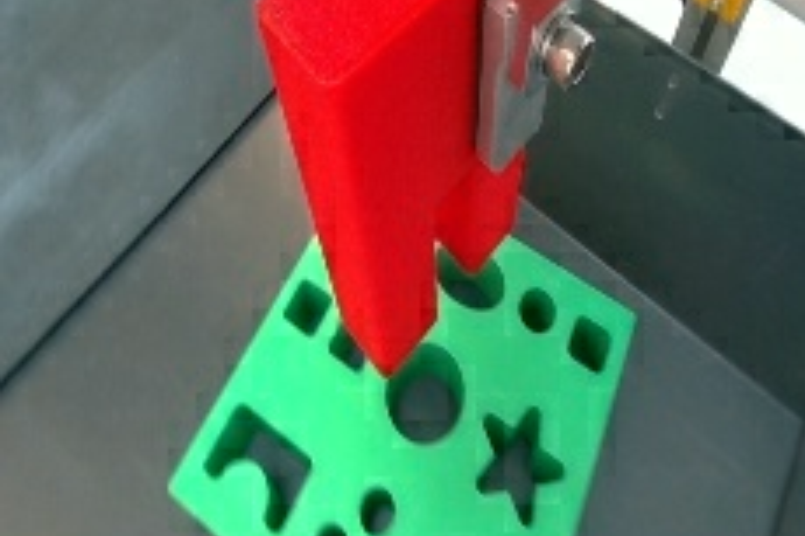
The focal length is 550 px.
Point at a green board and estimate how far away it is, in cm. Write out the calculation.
Location: (442, 499)
Endpoints: (228, 385), (585, 486)
Span in pixels = √((585 - 228)² + (486 - 385)²) = 371 px
Actual span ≈ 23.8 cm
Distance = focal length · actual span / span in pixels = 550 · 23.8 / 371 = 35.3 cm
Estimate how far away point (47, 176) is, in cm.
42.8
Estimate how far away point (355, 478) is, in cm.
34.2
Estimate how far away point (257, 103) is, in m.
0.524
